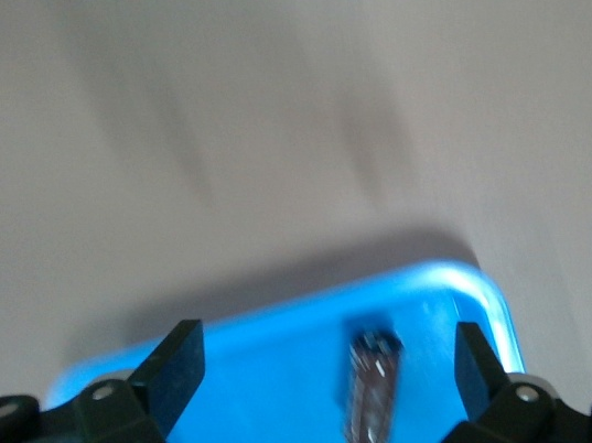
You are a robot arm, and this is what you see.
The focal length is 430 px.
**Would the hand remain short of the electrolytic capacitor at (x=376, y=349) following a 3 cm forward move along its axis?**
Yes

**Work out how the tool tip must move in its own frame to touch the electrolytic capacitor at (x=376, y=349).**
0.8 in right / 1.4 in down / 2.6 in forward

